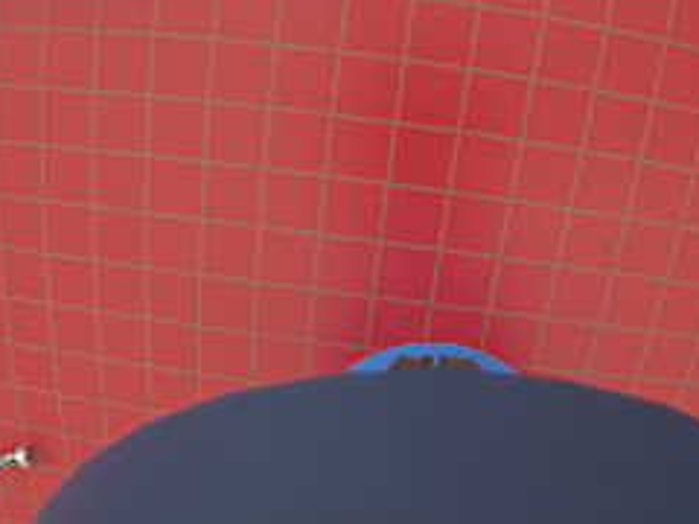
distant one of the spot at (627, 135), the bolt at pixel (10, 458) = The bolt at pixel (10, 458).
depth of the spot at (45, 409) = 22 centimetres.
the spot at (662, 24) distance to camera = 16 centimetres.
